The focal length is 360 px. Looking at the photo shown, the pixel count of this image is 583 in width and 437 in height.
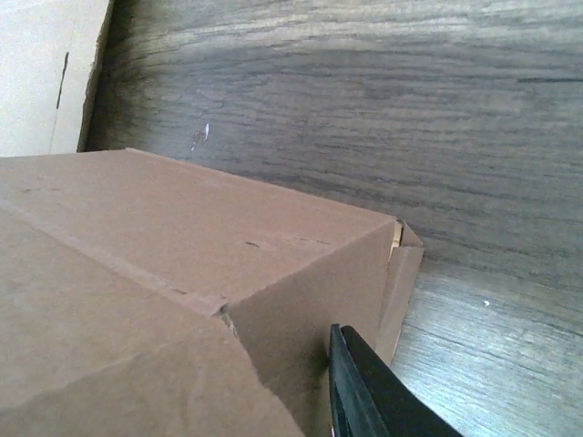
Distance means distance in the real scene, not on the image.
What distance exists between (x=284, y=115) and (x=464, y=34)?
10.5cm

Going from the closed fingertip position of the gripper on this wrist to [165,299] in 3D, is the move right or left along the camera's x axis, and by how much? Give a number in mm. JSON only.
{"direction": "left", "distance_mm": 26}

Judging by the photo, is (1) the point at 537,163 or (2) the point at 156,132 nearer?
(1) the point at 537,163

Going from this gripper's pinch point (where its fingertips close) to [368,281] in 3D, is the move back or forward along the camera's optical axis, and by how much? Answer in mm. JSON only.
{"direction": "forward", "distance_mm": 37}

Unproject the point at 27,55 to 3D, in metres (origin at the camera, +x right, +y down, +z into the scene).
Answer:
(-0.304, -0.190, 0.408)

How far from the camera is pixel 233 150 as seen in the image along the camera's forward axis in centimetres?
24.1

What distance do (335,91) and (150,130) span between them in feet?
0.531

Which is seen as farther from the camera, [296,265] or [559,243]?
[559,243]

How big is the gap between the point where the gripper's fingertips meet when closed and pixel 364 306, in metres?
0.046

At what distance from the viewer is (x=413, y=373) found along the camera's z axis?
171 millimetres

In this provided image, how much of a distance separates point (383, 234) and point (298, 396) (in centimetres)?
6.9

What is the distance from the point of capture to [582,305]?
141 millimetres

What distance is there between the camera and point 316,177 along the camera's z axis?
0.207 meters

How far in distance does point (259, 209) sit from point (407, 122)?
0.097m

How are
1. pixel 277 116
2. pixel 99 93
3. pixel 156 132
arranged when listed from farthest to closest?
pixel 99 93, pixel 156 132, pixel 277 116

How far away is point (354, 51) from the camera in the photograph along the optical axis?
0.202 meters

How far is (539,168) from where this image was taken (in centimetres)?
15.3

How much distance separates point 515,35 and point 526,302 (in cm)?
12.1

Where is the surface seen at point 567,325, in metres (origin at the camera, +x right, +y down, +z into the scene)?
(0.113, 0.044, 0.143)

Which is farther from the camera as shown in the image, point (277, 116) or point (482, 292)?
point (277, 116)

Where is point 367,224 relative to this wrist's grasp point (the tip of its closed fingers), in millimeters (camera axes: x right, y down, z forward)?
(28, -32, 39)

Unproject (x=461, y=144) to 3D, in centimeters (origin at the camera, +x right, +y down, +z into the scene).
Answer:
(8.2, -3.6, 16.9)

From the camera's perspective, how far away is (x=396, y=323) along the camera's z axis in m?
0.170

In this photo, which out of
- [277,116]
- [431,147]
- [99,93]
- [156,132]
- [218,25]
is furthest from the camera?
[99,93]

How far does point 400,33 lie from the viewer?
0.189m

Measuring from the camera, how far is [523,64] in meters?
0.159

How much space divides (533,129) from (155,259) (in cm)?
16.4
